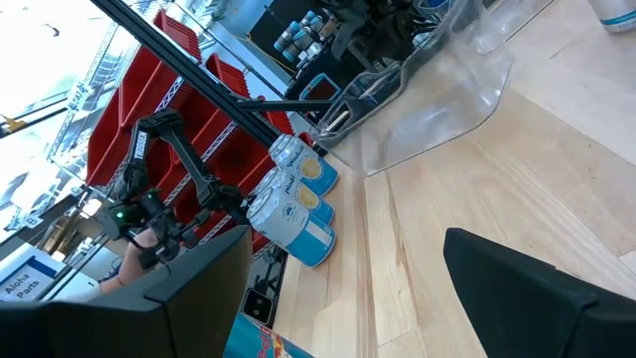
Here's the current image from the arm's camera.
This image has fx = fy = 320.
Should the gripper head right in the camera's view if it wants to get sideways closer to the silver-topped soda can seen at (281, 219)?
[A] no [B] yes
[A]
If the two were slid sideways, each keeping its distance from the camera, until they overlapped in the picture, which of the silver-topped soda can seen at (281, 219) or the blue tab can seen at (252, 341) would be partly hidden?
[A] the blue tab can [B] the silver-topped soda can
[B]
